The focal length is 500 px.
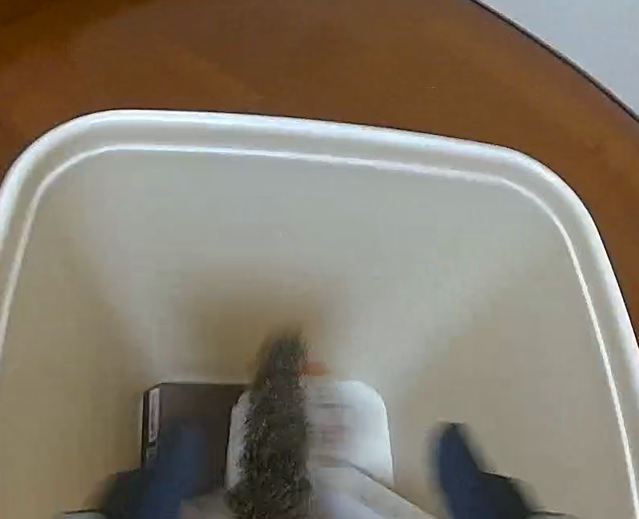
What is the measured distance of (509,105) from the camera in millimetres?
731

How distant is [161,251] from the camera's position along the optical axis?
0.766 feet

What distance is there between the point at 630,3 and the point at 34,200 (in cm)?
103.3

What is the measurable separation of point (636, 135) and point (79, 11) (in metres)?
1.035

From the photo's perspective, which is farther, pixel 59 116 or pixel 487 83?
pixel 487 83

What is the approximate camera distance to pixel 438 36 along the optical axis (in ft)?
2.647

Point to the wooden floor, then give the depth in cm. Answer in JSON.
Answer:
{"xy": [229, 27], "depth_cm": 68.2}

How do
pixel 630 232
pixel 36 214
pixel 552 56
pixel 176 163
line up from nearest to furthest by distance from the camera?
pixel 36 214
pixel 176 163
pixel 630 232
pixel 552 56

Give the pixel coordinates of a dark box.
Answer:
[181,404]

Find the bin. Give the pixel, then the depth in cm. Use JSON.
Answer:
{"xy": [575, 276], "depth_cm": 20.3}

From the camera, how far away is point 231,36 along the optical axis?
67.0cm

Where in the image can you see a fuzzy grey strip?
[274,468]

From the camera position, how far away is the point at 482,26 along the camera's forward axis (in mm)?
888

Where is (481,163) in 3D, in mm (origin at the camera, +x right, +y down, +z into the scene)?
(75, -46, 220)

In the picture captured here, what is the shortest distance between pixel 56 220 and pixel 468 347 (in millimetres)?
227

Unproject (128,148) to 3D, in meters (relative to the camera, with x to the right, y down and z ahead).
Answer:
(-0.077, -0.046, 0.188)

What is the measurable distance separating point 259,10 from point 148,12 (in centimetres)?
17.7

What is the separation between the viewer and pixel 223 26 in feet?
2.237

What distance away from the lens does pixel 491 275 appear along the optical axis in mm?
257

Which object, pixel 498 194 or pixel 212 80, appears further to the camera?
pixel 212 80

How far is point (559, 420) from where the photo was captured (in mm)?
197
